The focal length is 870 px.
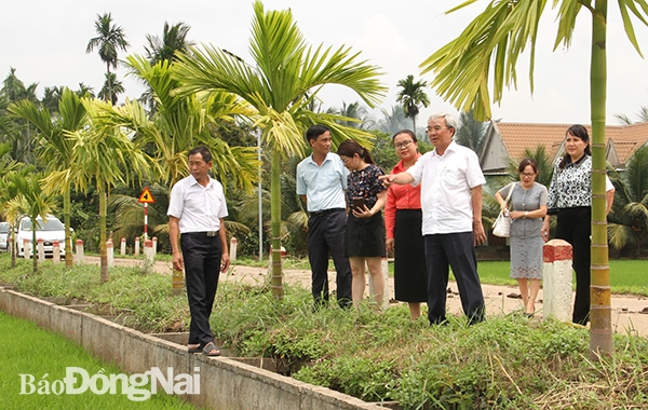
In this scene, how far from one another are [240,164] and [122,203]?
24868 millimetres

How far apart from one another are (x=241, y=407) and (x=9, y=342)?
17.0 ft

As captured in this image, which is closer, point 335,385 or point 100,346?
point 335,385

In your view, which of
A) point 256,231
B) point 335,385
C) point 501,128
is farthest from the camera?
point 501,128

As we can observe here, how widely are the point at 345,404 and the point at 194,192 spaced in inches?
125

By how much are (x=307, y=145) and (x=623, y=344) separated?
16.7 ft

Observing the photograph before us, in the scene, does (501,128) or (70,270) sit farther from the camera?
(501,128)

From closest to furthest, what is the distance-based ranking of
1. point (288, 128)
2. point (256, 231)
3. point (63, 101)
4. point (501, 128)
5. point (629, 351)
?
1. point (629, 351)
2. point (288, 128)
3. point (63, 101)
4. point (256, 231)
5. point (501, 128)

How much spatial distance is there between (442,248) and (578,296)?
51.1 inches

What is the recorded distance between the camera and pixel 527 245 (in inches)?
356

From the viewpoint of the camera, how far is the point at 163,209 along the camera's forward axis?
1389 inches

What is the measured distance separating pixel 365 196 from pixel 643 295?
658 cm

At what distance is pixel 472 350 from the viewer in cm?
511

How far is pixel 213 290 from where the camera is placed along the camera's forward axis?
300 inches

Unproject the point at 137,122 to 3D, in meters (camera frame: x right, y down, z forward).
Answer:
(-2.57, -1.14, 12.03)

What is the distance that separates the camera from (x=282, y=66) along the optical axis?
8.55 metres

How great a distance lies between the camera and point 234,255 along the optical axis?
2684cm

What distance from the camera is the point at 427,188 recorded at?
671cm

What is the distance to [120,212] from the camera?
3525 centimetres

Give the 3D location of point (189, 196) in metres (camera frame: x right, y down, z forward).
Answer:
(-1.17, -0.07, 7.60)

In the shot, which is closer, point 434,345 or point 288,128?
point 434,345

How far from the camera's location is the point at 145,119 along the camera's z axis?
12.2 metres

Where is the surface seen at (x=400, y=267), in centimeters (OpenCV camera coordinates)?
(64, 52, 733)
